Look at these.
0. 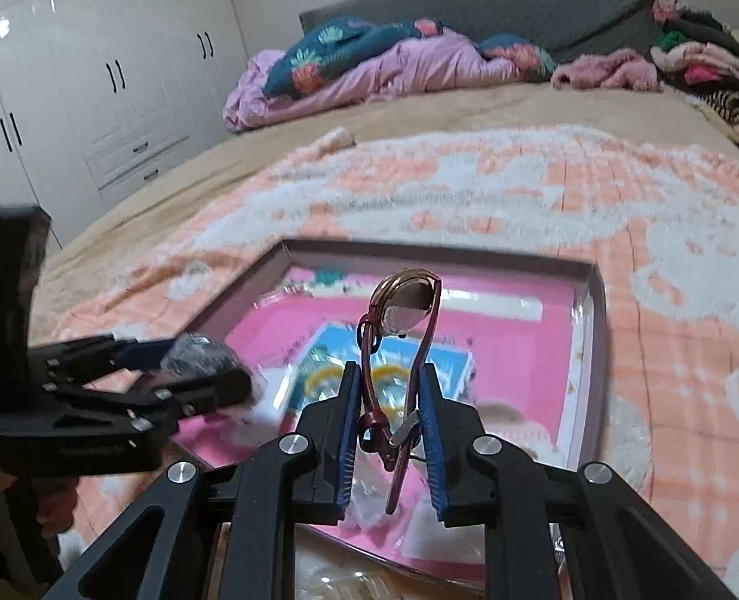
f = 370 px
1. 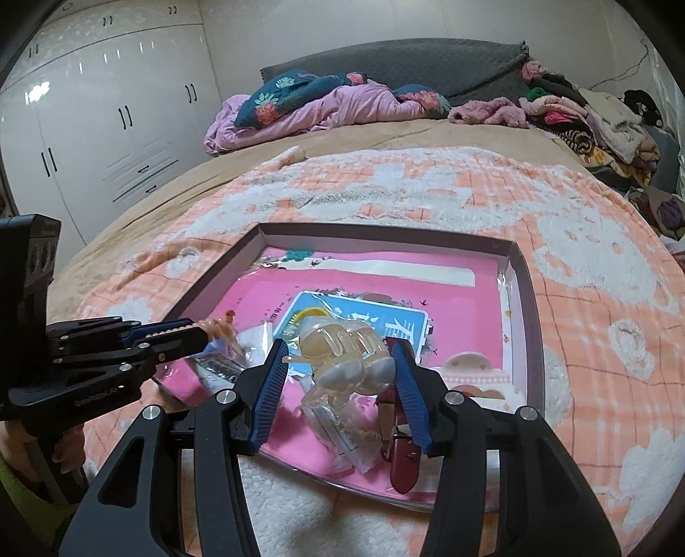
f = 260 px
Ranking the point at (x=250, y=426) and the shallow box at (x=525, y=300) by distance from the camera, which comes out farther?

The shallow box at (x=525, y=300) is more distant.

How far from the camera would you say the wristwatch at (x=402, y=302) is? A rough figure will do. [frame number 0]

I'd estimate 0.14 m.

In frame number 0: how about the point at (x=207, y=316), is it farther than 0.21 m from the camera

yes

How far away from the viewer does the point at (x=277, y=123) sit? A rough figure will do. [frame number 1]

Around 1.27 m.

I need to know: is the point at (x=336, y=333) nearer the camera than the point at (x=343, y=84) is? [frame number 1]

yes

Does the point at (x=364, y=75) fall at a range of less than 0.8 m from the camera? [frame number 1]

no

